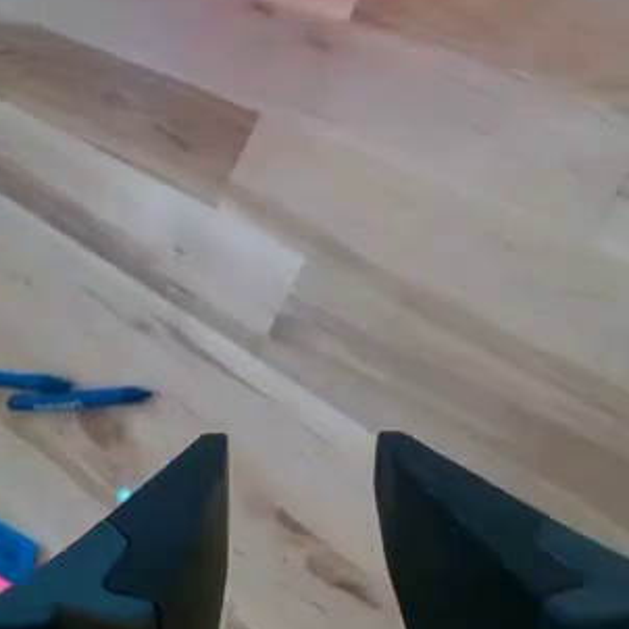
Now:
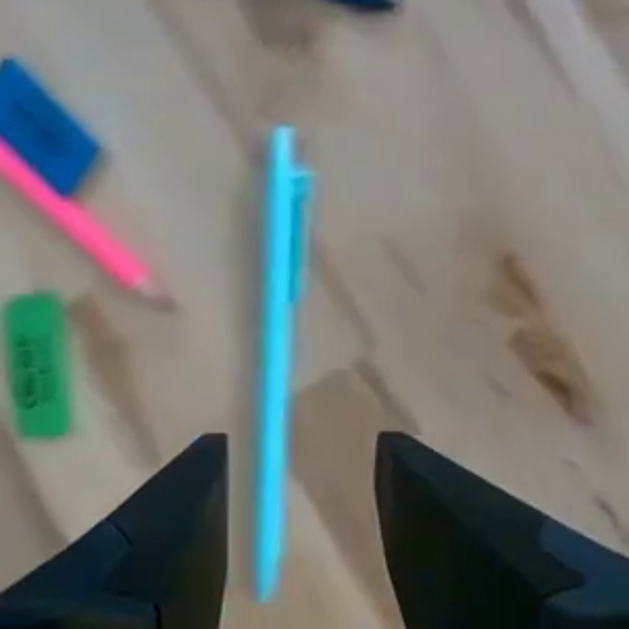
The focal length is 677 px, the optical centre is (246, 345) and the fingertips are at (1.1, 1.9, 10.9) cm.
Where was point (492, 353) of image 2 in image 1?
[301, 578]
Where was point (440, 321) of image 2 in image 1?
[262, 572]
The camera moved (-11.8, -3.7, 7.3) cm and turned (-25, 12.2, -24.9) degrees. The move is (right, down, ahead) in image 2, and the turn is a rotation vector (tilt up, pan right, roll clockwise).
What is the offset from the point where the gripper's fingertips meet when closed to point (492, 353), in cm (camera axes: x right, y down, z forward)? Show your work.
Match in image 1: (301, 578)
Lens distortion: small
Without the rotation = (301, 578) rotated by (25, -12.2, 24.9) degrees = (122, 253)
Disparity in x = 122 - 492 = -370 px
Pixels from centre = 122 - 246 = -124 px
Depth = (focal length · move right - pixels from centre · move ahead) / disparity = (677 · (-11.8) - (-124) · 7.3) / (-370) = (-7988.6 - (-905.2)) / (-370) = -7083.4 / (-370) = 19.1 cm
Right of the camera = (x - centre x) · depth / focal length = (492 - 246) · 19.1 / 677 = 6.9 cm
Down from the camera = (y - centre y) · depth / focal length = (353 - 345) · 19.1 / 677 = 0.2 cm
From the fingertips = (right, down, depth) - fingertips = (6.9, 0.2, 19.1) - (1.1, 1.9, 10.9) = (5.8, -1.7, 8.2) cm
Is that point where the fingertips would close? no
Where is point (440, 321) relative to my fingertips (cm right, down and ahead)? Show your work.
Match in image 1: (262, 572)
Lens distortion: small
Without the rotation = (262, 572) rotated by (25, -12.2, 24.9) degrees = (88, 233)
Disparity in x = 88 - 440 = -352 px
Pixels from centre = 88 - 246 = -158 px
Depth = (focal length · move right - pixels from centre · move ahead) / disparity = (677 · (-11.8) - (-158) · 7.3) / (-352) = (-7988.6 - (-1153.4)) / (-352) = -6835.2 / (-352) = 19.4 cm
Right of the camera = (x - centre x) · depth / focal length = (440 - 246) · 19.4 / 677 = 5.6 cm
Down from the camera = (y - centre y) · depth / focal length = (321 - 345) · 19.4 / 677 = -0.7 cm
From the fingertips = (right, down, depth) - fingertips = (5.6, -0.7, 19.4) - (1.1, 1.9, 10.9) = (4.5, -2.6, 8.5) cm
Is that point where the fingertips would close? no
